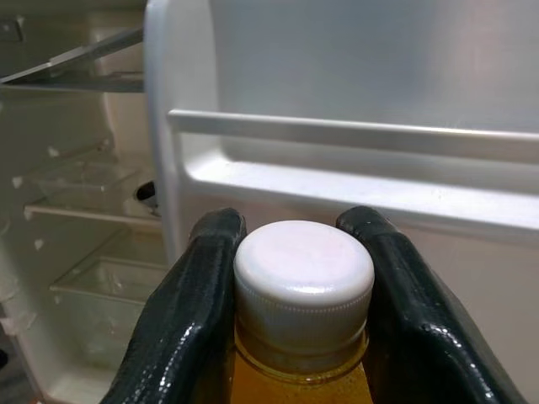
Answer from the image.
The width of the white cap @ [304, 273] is 2.6 centimeters.
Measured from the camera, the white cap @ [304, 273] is 6.5 centimeters away.
